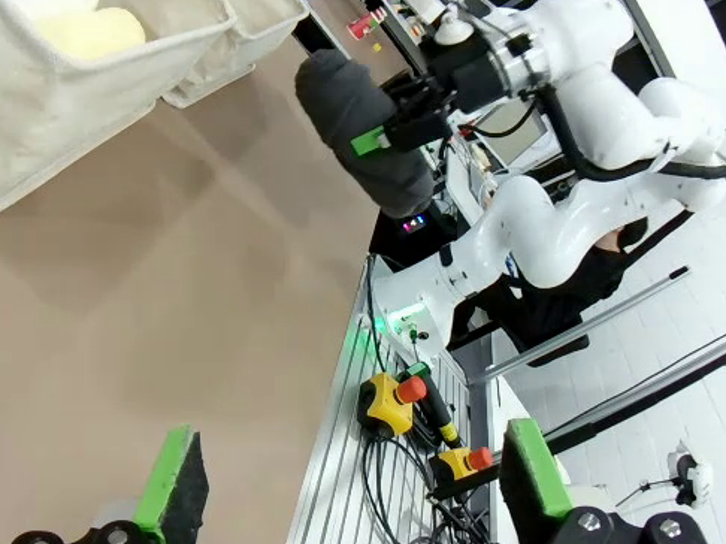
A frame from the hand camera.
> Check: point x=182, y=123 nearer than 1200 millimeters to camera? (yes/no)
Yes.
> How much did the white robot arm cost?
Can't tell from the photo.
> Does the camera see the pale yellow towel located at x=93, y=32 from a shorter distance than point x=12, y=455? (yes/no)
No.
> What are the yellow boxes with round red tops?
Emergency stop buttons.
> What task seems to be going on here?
Robot arms sorting rolled cloths into bins, it seems.
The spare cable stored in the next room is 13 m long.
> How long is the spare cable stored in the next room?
13 m
